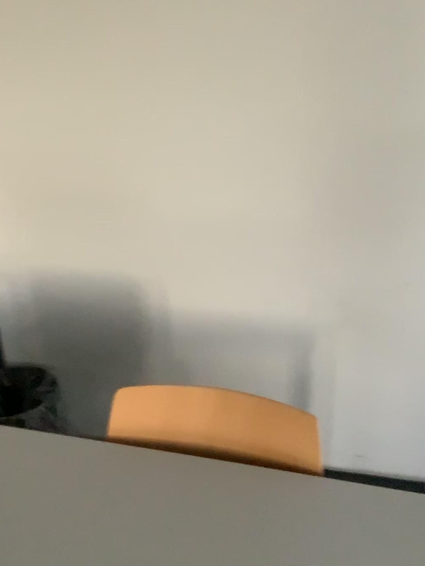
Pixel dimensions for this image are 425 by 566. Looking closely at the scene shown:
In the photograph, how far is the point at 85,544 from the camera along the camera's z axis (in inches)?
41.1

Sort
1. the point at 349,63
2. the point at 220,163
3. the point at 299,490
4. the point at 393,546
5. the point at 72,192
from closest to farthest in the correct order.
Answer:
1. the point at 393,546
2. the point at 299,490
3. the point at 349,63
4. the point at 220,163
5. the point at 72,192

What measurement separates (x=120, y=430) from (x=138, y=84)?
970 millimetres

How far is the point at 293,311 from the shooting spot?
79.4 inches

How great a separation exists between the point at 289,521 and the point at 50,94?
4.45ft

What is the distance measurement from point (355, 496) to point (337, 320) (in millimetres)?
923

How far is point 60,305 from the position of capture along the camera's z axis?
7.24ft

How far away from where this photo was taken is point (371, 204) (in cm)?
182

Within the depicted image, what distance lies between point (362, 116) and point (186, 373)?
99 cm

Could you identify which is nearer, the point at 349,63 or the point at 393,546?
the point at 393,546

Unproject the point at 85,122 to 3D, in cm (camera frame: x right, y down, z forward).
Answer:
(-36, -45, 191)

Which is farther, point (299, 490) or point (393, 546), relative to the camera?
point (299, 490)

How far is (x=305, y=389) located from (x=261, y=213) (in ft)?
1.95

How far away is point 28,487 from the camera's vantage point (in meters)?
1.16

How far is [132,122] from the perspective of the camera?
188 centimetres

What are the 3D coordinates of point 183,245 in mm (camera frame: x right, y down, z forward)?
(-88, -112, 2006)

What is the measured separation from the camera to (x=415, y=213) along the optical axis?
1.81 meters

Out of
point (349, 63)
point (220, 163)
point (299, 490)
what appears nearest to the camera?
point (299, 490)

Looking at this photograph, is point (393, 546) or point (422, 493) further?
point (422, 493)

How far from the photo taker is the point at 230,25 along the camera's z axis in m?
1.70

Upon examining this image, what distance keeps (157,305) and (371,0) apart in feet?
3.46

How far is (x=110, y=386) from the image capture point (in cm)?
229

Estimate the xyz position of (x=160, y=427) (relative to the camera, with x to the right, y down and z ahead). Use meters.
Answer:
(-0.10, 0.28, 1.29)
